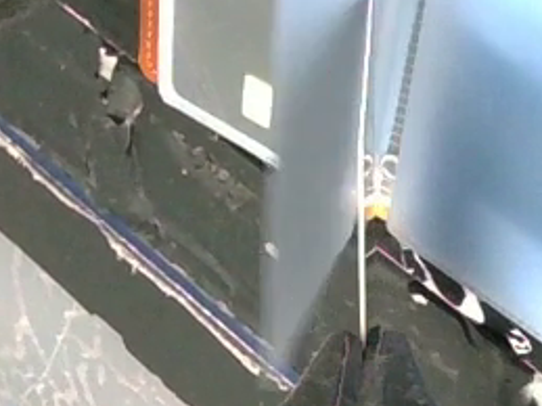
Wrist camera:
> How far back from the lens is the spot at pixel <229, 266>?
0.278 m
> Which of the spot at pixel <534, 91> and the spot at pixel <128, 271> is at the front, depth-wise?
the spot at pixel <534, 91>
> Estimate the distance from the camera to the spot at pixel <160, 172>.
0.283 m
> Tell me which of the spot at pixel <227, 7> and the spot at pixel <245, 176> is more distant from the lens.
the spot at pixel <245, 176>
